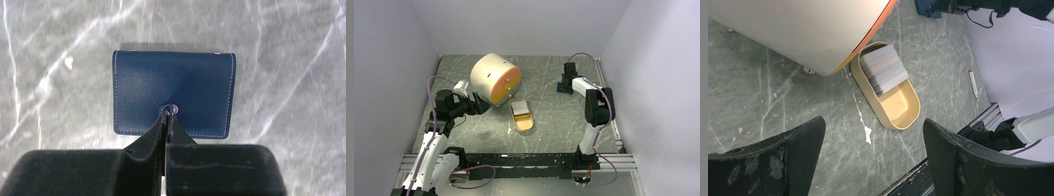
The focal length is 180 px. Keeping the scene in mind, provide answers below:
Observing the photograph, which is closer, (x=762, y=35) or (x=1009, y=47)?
(x=762, y=35)

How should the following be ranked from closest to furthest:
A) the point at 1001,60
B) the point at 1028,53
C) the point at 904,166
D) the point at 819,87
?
1. the point at 819,87
2. the point at 904,166
3. the point at 1028,53
4. the point at 1001,60

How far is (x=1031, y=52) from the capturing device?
631mm

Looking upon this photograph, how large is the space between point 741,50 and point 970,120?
655 mm

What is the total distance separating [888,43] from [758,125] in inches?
12.93

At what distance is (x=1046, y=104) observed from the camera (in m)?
0.643

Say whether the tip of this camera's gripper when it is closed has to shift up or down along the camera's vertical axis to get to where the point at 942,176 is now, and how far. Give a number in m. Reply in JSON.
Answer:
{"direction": "down", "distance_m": 0.028}

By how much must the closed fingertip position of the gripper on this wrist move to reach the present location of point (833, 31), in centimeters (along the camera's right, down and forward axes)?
(-3.5, -7.7, 0.4)

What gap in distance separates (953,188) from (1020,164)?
0.048 meters

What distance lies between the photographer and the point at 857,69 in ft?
1.116

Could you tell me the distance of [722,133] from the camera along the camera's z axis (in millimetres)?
238

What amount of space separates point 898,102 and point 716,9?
342mm

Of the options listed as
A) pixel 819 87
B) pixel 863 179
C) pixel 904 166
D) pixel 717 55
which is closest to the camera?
pixel 717 55

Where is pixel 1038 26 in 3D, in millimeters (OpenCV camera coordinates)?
(541, -249, 597)

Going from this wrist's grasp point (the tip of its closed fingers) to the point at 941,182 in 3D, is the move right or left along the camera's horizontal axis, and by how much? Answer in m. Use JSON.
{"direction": "right", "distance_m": 0.042}

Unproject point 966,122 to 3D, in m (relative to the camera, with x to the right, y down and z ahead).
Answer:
(0.294, 0.078, 0.599)

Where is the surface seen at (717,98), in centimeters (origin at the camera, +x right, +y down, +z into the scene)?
(-22.5, -0.2, 24.1)

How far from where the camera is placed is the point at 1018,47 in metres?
0.656

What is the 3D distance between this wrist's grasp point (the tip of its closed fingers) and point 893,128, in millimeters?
233

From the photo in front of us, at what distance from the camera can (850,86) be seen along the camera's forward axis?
363 mm

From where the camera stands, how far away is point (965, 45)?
68.0cm

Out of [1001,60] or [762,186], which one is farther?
[1001,60]

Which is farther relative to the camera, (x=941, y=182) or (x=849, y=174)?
(x=849, y=174)

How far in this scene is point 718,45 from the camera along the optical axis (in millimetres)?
250

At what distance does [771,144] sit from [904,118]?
34.8 cm

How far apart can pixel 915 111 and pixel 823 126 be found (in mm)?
294

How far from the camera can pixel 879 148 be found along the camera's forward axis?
0.380 metres
